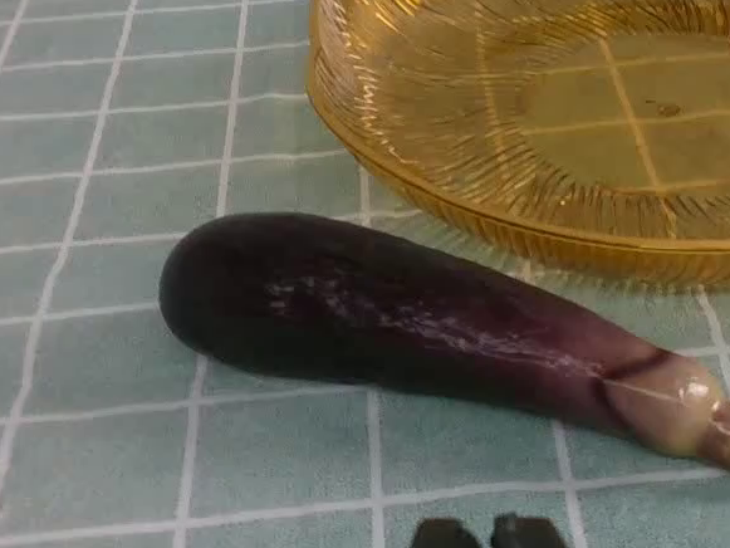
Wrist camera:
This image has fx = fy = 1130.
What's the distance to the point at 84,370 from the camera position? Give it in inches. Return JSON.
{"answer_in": 12.8}

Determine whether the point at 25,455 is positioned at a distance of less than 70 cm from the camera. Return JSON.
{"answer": true}

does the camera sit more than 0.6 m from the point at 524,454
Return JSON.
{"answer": false}

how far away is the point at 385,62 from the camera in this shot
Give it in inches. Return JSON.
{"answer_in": 16.3}

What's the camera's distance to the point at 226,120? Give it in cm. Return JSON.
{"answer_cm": 42.0}

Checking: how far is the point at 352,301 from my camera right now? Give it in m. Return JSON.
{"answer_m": 0.281}

